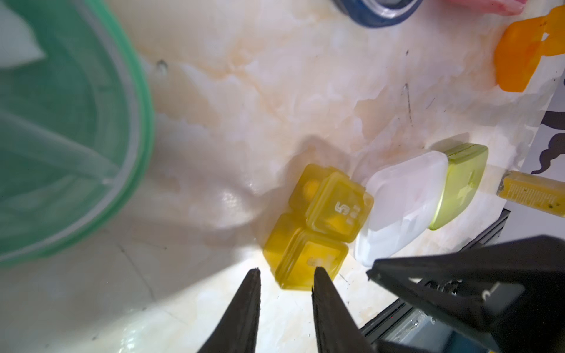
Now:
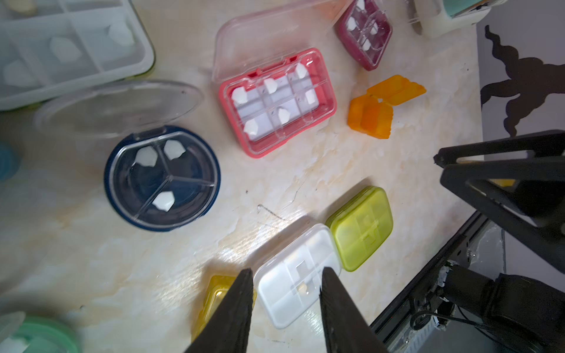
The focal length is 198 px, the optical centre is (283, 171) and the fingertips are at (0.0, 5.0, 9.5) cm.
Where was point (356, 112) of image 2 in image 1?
[512, 41]
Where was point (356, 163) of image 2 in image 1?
[475, 108]
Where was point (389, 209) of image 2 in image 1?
[480, 178]
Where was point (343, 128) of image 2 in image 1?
[490, 53]
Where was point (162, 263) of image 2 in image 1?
[295, 78]
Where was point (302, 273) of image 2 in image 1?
[416, 203]
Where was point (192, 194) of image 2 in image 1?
out of view
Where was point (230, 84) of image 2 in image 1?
out of view
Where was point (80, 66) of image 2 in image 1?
out of view
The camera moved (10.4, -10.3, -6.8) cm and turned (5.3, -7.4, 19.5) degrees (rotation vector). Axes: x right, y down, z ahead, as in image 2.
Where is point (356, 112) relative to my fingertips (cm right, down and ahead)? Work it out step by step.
In image 1: (512, 41)
Lens distortion: small
Corrected for the turn = (512, 41) rotated by (-5.3, 7.4, -19.5) degrees = (497, -28)
Disparity in x = 497 - 356 = 141 px
Pixels from centre = 497 - 283 = 214 px
Depth = (focal length * move right - pixels from centre * move ahead) / disparity = (198 * 10.4 - 214 * (-6.8)) / 141 = (2059.2 - (-1455.2)) / 141 = 3514.4 / 141 = 24.9 cm
Right of the camera ~ 9.3 cm
Down from the camera ~ -7.0 cm
Offset = (right, down, depth) - fingertips = (9.3, -7.0, 24.9) - (0.0, 5.0, 9.5) = (9.3, -12.0, 15.4) cm
Would the fingertips close on that exact spot? no
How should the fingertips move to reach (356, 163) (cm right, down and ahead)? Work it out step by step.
In image 1: (475, 108)
Lens distortion: small
Corrected for the turn = (475, 108) rotated by (-5.3, 7.4, -19.5) degrees = (487, 50)
Disparity in x = 487 - 356 = 131 px
Pixels from centre = 487 - 283 = 204 px
Depth = (focal length * move right - pixels from centre * move ahead) / disparity = (198 * 10.4 - 204 * (-6.8)) / 131 = (2059.2 - (-1387.2)) / 131 = 3446.4 / 131 = 26.3 cm
Right of the camera = (x - centre x) * depth / focal length = (356 - 283) * 26.3 / 198 = 9.7 cm
Down from the camera = (y - centre y) * depth / focal length = (163 - 171) * 26.3 / 198 = -1.1 cm
Offset = (right, down, depth) - fingertips = (9.7, -1.1, 26.3) - (0.0, 5.0, 9.5) = (9.7, -6.1, 16.8) cm
Would the fingertips close on that exact spot? no
